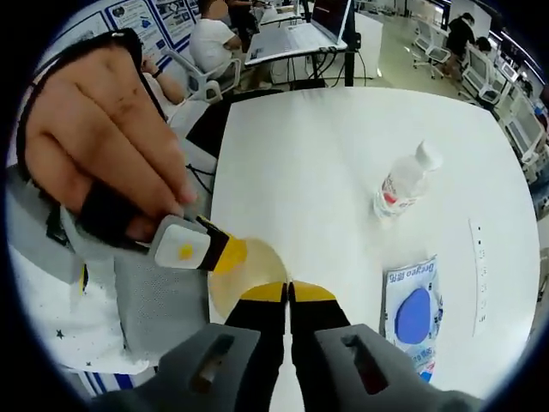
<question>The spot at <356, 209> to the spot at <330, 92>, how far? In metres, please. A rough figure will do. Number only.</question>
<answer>0.36</answer>
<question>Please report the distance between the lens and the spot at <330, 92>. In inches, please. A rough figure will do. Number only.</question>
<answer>18</answer>
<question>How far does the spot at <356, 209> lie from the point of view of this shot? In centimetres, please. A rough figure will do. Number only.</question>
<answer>31</answer>
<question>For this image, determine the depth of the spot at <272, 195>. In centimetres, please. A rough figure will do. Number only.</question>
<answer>35</answer>
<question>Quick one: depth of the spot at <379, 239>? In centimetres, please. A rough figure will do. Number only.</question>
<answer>28</answer>
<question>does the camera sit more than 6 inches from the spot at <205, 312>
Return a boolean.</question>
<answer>true</answer>
